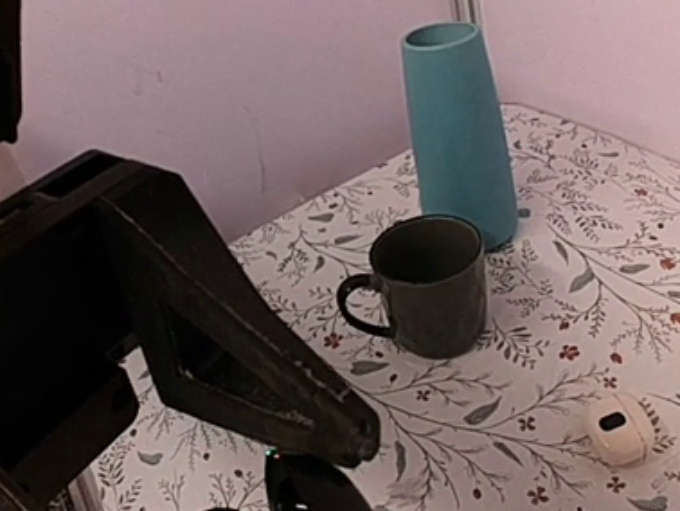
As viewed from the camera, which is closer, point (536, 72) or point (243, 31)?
point (243, 31)

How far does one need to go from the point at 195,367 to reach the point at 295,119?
0.670 metres

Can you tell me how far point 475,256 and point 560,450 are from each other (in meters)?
0.159

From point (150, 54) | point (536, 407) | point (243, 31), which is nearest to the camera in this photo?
point (536, 407)

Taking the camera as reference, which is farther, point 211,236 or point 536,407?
point 536,407

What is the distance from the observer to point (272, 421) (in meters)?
0.133

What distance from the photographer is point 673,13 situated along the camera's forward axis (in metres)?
0.563

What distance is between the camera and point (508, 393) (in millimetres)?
452

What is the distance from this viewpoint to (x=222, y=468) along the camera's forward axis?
45.8 cm

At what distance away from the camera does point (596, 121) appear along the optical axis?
740 mm

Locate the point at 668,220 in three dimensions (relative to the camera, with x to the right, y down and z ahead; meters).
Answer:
(0.337, -0.040, 0.571)

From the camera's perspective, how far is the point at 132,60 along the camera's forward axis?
0.647 meters

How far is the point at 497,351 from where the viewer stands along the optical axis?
490 millimetres

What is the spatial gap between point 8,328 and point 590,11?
727 millimetres

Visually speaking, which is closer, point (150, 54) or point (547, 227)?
point (547, 227)

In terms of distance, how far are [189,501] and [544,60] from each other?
68.3 centimetres

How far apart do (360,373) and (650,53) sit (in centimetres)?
48.7

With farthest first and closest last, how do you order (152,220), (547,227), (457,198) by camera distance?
1. (547,227)
2. (457,198)
3. (152,220)

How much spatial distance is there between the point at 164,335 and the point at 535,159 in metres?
0.656

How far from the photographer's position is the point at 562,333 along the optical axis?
488 millimetres

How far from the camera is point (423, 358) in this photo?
1.649ft

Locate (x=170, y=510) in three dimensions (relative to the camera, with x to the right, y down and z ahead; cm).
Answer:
(-13.4, 19.4, 43.5)

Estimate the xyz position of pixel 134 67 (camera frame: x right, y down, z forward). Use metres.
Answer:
(-0.234, -0.214, 0.651)
